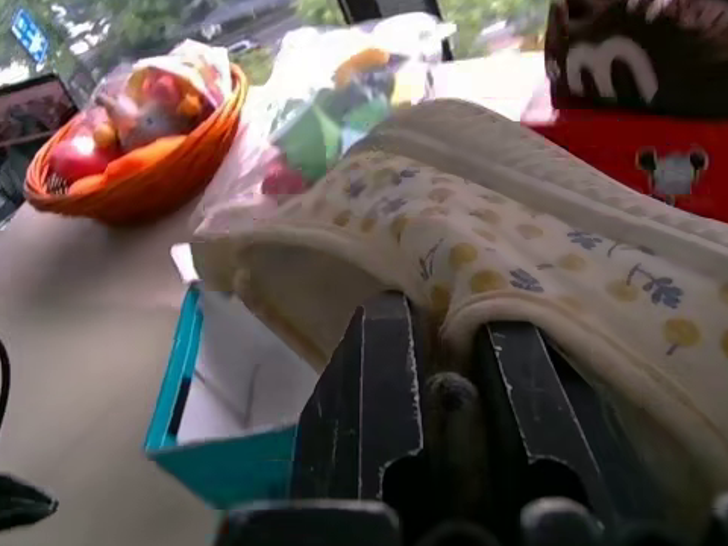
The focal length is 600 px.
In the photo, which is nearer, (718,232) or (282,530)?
(282,530)

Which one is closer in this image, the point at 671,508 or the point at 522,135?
the point at 671,508

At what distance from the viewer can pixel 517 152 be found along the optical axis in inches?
5.86

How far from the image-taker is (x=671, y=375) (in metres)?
0.086

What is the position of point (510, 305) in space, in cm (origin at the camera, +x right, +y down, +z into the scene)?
(2.2, 0.5, 8.8)

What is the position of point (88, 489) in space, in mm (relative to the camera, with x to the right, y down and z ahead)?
(-192, 151, 418)

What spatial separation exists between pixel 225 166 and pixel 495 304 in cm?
51.1

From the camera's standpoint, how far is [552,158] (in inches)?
5.71

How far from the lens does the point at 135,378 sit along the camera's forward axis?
0.487 metres

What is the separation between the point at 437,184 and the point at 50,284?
627 mm

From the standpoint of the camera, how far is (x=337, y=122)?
0.478 meters

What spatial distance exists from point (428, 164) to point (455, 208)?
35 millimetres

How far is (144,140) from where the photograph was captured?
0.623m

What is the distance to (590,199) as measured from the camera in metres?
0.126

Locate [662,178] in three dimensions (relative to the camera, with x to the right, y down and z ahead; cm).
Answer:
(16.2, -5.2, 31.8)

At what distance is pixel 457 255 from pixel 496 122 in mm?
74

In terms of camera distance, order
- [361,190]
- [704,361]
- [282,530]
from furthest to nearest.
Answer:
[361,190]
[704,361]
[282,530]

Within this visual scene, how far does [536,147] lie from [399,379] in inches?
3.88

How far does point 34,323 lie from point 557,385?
2.109 feet

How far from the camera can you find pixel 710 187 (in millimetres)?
308

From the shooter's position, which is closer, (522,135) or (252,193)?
(522,135)

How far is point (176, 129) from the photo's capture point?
63.2 centimetres

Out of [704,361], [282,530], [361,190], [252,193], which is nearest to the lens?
[282,530]
